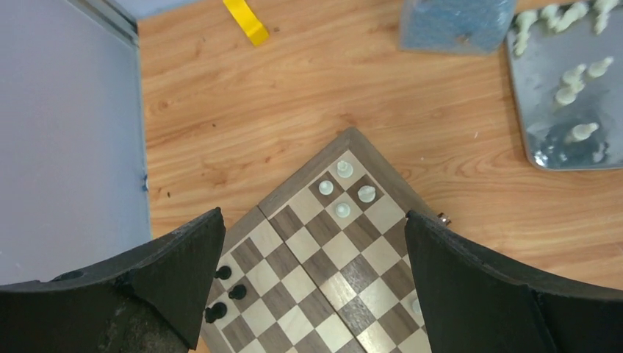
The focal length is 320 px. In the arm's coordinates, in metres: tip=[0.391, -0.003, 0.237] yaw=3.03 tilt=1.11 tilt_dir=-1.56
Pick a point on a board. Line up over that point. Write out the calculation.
Board: at (319, 264)
Going straight down, the gripper lands at: (359, 234)
Error right in the picture: about -0.044 m
Error up in the picture: about -0.032 m
Picture right, in the arm's axes = (cos(yaw), sin(yaw)) = (cos(3.03), sin(3.03)) = (-0.994, 0.111)
Picture up, in the arm's axes = (-sin(yaw), cos(yaw)) = (-0.111, -0.994)
Move = error right * picture right + error up * picture up = -0.044 * (-0.994, 0.111) + (-0.032) * (-0.111, -0.994) = (0.047, 0.027) m
Target = tip + move = (0.391, -0.003) + (0.047, 0.027) = (0.438, 0.024) m
Length of the move = sqrt(0.047^2 + 0.027^2) = 0.054 m
Lined up before moving (within 0.02 m)? 0.054 >= 0.02, so no
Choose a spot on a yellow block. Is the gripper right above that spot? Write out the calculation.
Yellow block: at (250, 23)
Going straight down, the gripper lands at: (359, 234)
Error right in the picture: about -0.137 m
Error up in the picture: about 0.274 m
Picture right, in the arm's axes = (cos(yaw), sin(yaw)) = (cos(3.03), sin(3.03)) = (-0.994, 0.111)
Picture up, in the arm's axes = (-sin(yaw), cos(yaw)) = (-0.111, -0.994)
Move = error right * picture right + error up * picture up = -0.137 * (-0.994, 0.111) + 0.274 * (-0.111, -0.994) = (0.106, -0.288) m
Target = tip + move = (0.391, -0.003) + (0.106, -0.288) = (0.497, -0.291) m
Length of the move = sqrt(0.106^2 + (-0.288)^2) = 0.307 m
Lined up (within 0.02 m)? 0.307 >= 0.02, so no
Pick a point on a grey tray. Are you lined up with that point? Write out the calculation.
Grey tray: at (557, 51)
Going straight down, the gripper lands at: (359, 234)
Error right in the picture: about 0.221 m
Error up in the picture: about 0.198 m
Picture right, in the arm's axes = (cos(yaw), sin(yaw)) = (cos(3.03), sin(3.03)) = (-0.994, 0.111)
Picture up, in the arm's axes = (-sin(yaw), cos(yaw)) = (-0.111, -0.994)
Move = error right * picture right + error up * picture up = 0.221 * (-0.994, 0.111) + 0.198 * (-0.111, -0.994) = (-0.242, -0.172) m
Target = tip + move = (0.391, -0.003) + (-0.242, -0.172) = (0.149, -0.175) m
Length of the move = sqrt((-0.242)^2 + (-0.172)^2) = 0.297 m
Lined up (within 0.02 m)? 0.297 >= 0.02, so no
